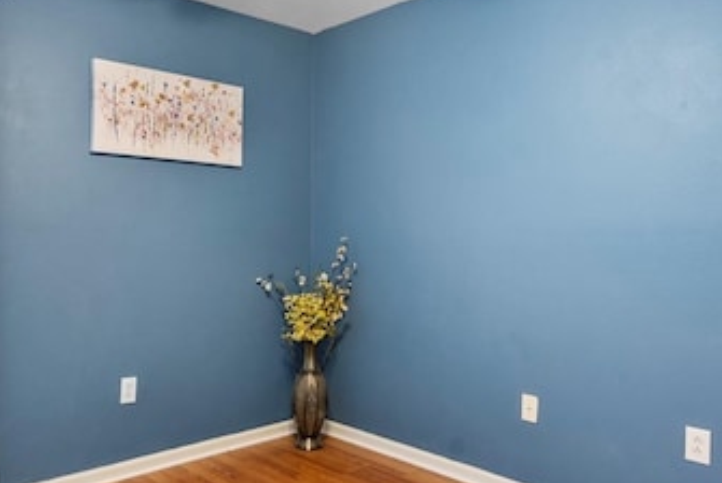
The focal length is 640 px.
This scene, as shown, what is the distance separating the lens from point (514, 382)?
10.2ft

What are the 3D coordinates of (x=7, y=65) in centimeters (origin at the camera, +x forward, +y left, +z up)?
(259, 155, 77)

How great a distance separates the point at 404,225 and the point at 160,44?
1.60 metres

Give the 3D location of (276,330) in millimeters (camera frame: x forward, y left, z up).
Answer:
(3777, 514, -529)

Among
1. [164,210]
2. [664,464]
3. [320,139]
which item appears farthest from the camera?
[320,139]

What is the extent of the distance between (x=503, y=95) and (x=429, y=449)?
181cm

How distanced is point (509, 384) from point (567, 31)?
1.61 metres

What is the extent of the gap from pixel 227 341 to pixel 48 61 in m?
1.72

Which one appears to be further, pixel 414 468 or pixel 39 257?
pixel 414 468

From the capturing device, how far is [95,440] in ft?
9.62

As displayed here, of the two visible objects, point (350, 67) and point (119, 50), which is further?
point (350, 67)

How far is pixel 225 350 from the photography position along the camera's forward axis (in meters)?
3.50

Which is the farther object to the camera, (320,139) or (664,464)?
(320,139)

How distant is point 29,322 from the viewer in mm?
2689

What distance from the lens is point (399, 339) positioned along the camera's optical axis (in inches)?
139

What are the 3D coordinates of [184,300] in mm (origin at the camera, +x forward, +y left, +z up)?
(3299, 946, -313)

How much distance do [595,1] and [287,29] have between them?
1.74m

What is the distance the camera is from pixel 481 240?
3218 millimetres

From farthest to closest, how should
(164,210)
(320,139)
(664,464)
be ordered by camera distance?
(320,139)
(164,210)
(664,464)

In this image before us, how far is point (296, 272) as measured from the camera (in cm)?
388

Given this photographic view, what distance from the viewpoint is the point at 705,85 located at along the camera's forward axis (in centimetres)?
257

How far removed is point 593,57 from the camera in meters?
2.85

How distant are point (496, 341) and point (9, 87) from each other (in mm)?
2511
